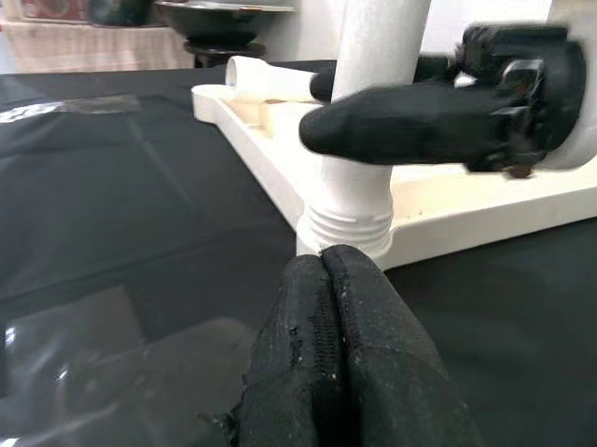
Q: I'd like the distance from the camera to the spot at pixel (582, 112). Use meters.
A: Approximately 0.116 meters
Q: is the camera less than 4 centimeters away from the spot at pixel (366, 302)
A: No
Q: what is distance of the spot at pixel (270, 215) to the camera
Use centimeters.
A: Approximately 24.2 centimeters
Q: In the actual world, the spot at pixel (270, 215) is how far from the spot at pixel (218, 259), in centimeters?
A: Approximately 5.5 centimeters
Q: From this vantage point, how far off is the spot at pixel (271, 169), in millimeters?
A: Approximately 252 millimeters
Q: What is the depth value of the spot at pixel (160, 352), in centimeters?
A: Approximately 14.5 centimeters
